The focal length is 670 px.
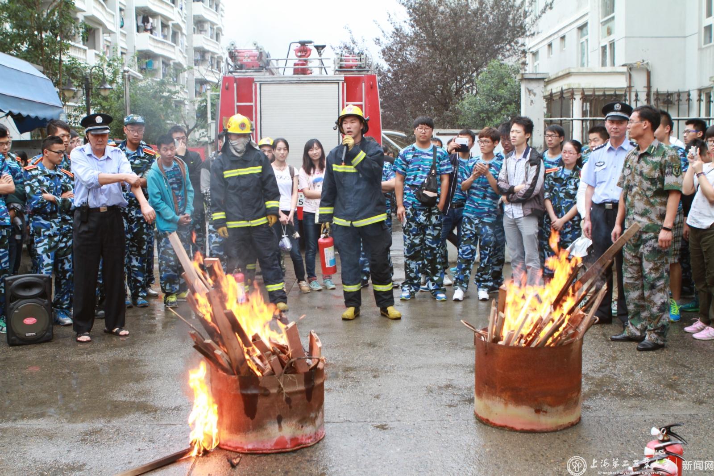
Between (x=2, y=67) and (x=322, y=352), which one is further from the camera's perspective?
(x=2, y=67)

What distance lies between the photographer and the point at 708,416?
4102 mm

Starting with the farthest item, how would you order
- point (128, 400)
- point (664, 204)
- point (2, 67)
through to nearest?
point (2, 67) > point (664, 204) > point (128, 400)

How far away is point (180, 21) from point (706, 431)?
6212 centimetres

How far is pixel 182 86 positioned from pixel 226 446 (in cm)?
3456

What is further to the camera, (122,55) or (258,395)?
(122,55)

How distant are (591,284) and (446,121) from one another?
20.6 metres

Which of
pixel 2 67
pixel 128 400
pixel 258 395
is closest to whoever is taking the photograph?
pixel 258 395

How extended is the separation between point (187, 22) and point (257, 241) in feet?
210

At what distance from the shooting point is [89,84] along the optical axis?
61.1ft

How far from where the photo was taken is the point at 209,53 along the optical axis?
67812mm

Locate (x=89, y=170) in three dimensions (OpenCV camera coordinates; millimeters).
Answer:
(-2453, -619, 6090)

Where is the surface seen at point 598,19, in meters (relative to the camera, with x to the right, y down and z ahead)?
(8.25, -7.44, 22.70)

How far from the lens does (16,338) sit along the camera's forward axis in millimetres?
6148

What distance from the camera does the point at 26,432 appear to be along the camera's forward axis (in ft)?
13.4

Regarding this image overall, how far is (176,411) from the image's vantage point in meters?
4.40

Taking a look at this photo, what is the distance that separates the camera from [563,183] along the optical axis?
8016 millimetres

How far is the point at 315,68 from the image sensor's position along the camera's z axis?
13.3m

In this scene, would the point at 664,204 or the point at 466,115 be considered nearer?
the point at 664,204

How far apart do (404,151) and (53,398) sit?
15.1ft

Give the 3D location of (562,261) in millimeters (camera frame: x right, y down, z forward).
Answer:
(1422, 162, 4594)

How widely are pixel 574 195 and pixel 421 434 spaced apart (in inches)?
192

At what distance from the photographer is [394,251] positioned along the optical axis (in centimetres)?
1228
